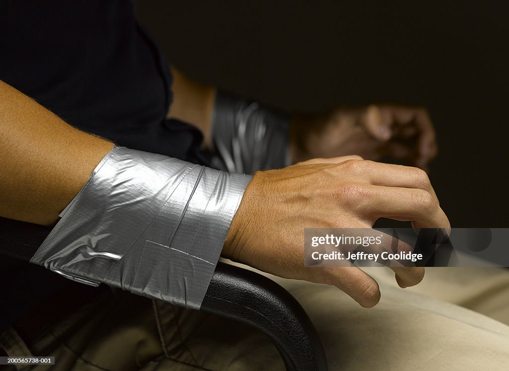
Test: the silver duct tape at x=146, y=227 width greater than 70 mm? Reply YES or NO.

YES

Estimate how far from the lens the silver duct tape at x=146, y=227 is. Roughly is fine.

533 mm

